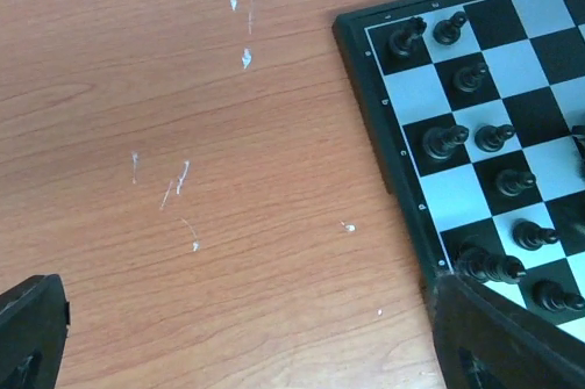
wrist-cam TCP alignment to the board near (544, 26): Right by 7.2 inches, up by 0.7 inches
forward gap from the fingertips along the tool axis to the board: 8.3 inches
